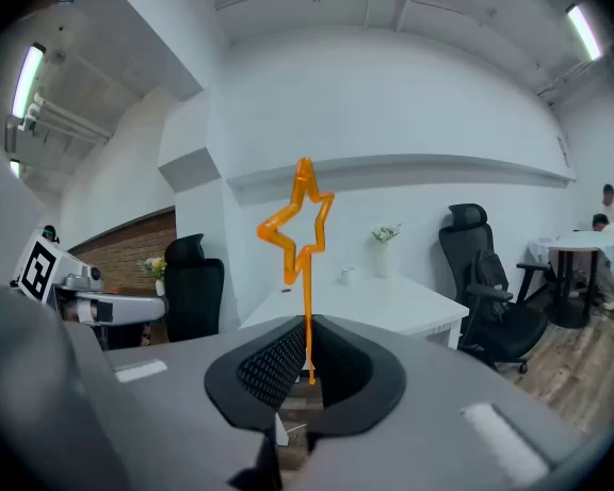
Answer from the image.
star stick position in the image: (303, 230)
measured distance the spot at pixel (177, 290) to the spot at pixel (254, 211) (centimeters): 69.1
